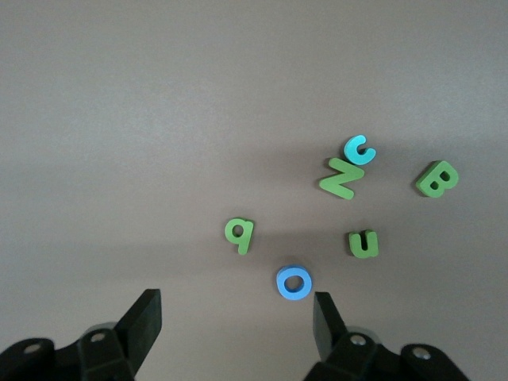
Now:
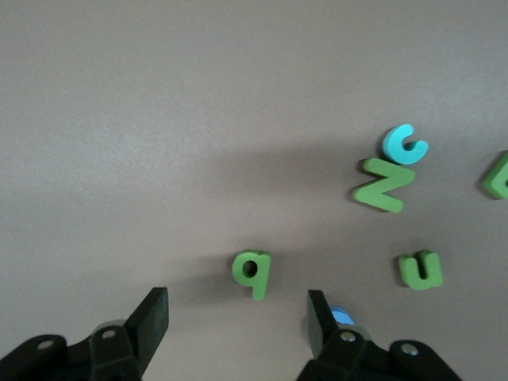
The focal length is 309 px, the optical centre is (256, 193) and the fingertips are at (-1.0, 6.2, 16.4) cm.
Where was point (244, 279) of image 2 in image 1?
[233, 238]
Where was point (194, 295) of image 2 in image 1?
[194, 247]
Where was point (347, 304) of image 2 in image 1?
[308, 265]
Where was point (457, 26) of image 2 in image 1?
[407, 62]
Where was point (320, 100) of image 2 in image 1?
[300, 111]
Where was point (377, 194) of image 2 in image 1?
[335, 184]
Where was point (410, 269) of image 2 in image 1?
[355, 242]
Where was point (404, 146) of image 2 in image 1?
[358, 151]
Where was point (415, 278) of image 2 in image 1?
[358, 249]
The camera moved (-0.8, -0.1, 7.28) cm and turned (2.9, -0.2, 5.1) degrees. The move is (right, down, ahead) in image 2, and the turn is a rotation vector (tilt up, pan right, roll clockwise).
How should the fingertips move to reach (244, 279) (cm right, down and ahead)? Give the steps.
Same point in image 1: (233, 238)
Lens distortion: small
Corrected for the turn = (233, 238) rotated by (-2.9, 0.2, -5.1) degrees = (239, 256)
Shift in y = 256 - 279 = -23 px
Pixels from centre = 256 - 193 = 63 px
Depth = (focal length * move down - pixels from centre * move ahead) / shift = (309 * (-0.1) - 63 * 7.28) / (-23) = (-30.9 - 458.64) / (-23) = -489.54 / (-23) = 21.3 cm
Right of the camera = (x - centre x) * depth / focal length = (244 - 256) * 21.3 / 309 = -0.8 cm
Down from the camera = (y - centre y) * depth / focal length = (279 - 193) * 21.3 / 309 = 5.9 cm
From the fingertips = (right, down, depth) - fingertips = (-0.8, 5.9, 21.3) - (-1.0, 6.2, 16.4) = (0.2, -0.3, 4.9) cm
Is that point where the fingertips would close? no
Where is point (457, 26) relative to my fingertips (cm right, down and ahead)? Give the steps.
Same point in image 1: (407, 62)
Lens distortion: small
Corrected for the turn = (407, 62) rotated by (-2.9, 0.2, -5.1) degrees = (394, 67)
Shift in x = 394 - 457 = -63 px
Pixels from centre = 394 - 256 = 138 px
Depth = (focal length * move right - pixels from centre * move ahead) / shift = (309 * (-0.8) - 138 * 7.28) / (-63) = (-247.2 - 1004.64) / (-63) = -1251.84 / (-63) = 19.9 cm
Right of the camera ~ 13.1 cm
Down from the camera ~ -11.0 cm
From the fingertips = (right, down, depth) - fingertips = (13.1, -11.0, 19.9) - (-1.0, 6.2, 16.4) = (14.1, -17.2, 3.5) cm
Is that point where the fingertips would close? no
